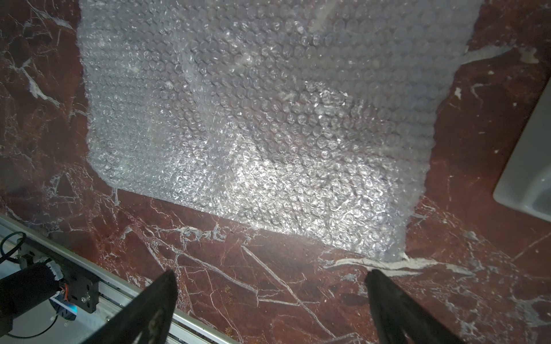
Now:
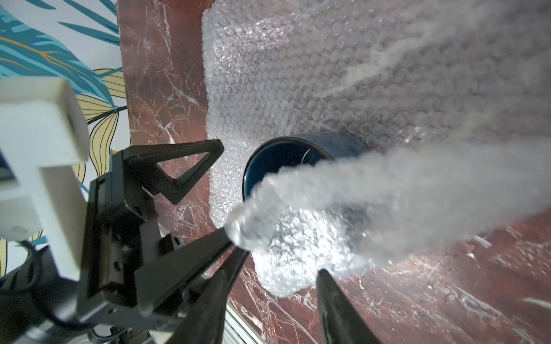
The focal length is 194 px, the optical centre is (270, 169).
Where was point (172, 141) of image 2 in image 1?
[34, 85]
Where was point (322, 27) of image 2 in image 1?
out of view
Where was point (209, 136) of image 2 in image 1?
[90, 68]
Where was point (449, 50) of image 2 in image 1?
out of view
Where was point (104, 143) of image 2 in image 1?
out of view
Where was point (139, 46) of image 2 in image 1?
out of view
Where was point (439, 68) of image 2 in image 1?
out of view
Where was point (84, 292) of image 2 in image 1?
out of view
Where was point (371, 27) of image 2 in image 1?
out of view
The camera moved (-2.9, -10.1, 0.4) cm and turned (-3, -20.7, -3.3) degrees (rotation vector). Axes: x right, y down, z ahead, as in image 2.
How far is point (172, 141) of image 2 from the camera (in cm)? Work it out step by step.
In image 1: (34, 85)
Lens distortion: small, but non-square pixels can throw off triangulation
Depth ≈ 38.6 cm
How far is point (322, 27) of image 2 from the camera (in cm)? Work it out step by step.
In image 1: out of view, so can't triangulate
Depth ≈ 17.4 cm
